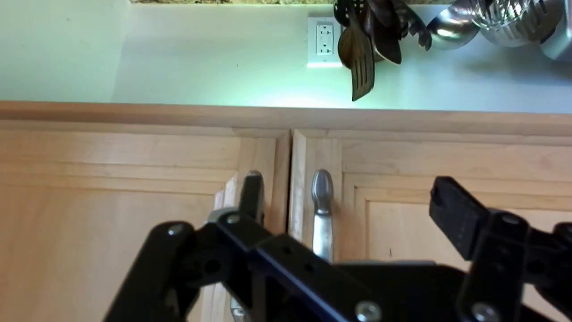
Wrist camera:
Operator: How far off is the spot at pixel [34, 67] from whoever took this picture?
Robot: The camera is 48.9 cm from the spot at pixel [34, 67].
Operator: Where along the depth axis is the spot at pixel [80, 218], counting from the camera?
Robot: Approximately 26.2 cm.
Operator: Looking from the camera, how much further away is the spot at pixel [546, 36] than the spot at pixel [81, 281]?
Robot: Around 26.3 cm, I think.
